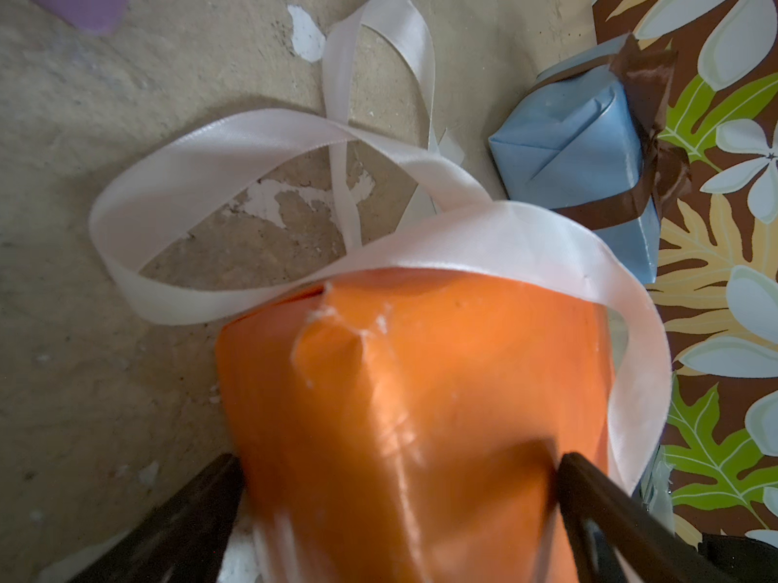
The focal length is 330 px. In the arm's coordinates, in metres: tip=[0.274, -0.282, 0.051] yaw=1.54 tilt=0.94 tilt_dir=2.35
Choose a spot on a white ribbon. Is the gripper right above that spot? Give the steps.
White ribbon: at (167, 183)
Going straight down, the gripper lands at: (403, 473)
Gap right in the image ≈ -0.058 m
Gap up in the image ≈ 0.079 m
Image right, in the arm's axes = (cos(yaw), sin(yaw)) = (cos(1.54), sin(1.54)) = (0.031, 1.000)
Image up, in the arm's axes = (-sin(yaw), cos(yaw)) = (-1.000, 0.031)
Move = gap right × image right + gap up × image up = -0.058 × (0.031, 1.000) + 0.079 × (-1.000, 0.031) = (-0.081, -0.056) m
Target = tip + move = (0.274, -0.282) + (-0.081, -0.056) = (0.193, -0.338) m
Distance to move = √((-0.081)² + (-0.056)²) = 0.098 m
Lined up (within 0.02 m)? 0.098 ≥ 0.02, so no
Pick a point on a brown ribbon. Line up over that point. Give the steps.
Brown ribbon: at (643, 71)
Going straight down, the gripper lands at: (403, 473)
Gap right in the image ≈ 0.142 m
Gap up in the image ≈ 0.177 m
Image right, in the arm's axes = (cos(yaw), sin(yaw)) = (cos(1.54), sin(1.54)) = (0.031, 1.000)
Image up, in the arm's axes = (-sin(yaw), cos(yaw)) = (-1.000, 0.031)
Move = gap right × image right + gap up × image up = 0.142 × (0.031, 1.000) + 0.177 × (-1.000, 0.031) = (-0.173, 0.147) m
Target = tip + move = (0.274, -0.282) + (-0.173, 0.147) = (0.101, -0.135) m
Distance to move = √((-0.173)² + 0.147²) = 0.227 m
Lined up before moving (within 0.02 m)? 0.227 ≥ 0.02, so no
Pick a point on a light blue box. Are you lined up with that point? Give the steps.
Light blue box: at (565, 146)
Going straight down, the gripper lands at: (403, 473)
Gap right in the image ≈ 0.131 m
Gap up in the image ≈ 0.147 m
Image right, in the arm's axes = (cos(yaw), sin(yaw)) = (cos(1.54), sin(1.54)) = (0.031, 1.000)
Image up, in the arm's axes = (-sin(yaw), cos(yaw)) = (-1.000, 0.031)
Move = gap right × image right + gap up × image up = 0.131 × (0.031, 1.000) + 0.147 × (-1.000, 0.031) = (-0.143, 0.136) m
Target = tip + move = (0.274, -0.282) + (-0.143, 0.136) = (0.131, -0.146) m
Distance to move = √((-0.143)² + 0.136²) = 0.197 m
Lined up (within 0.02 m)? 0.197 ≥ 0.02, so no
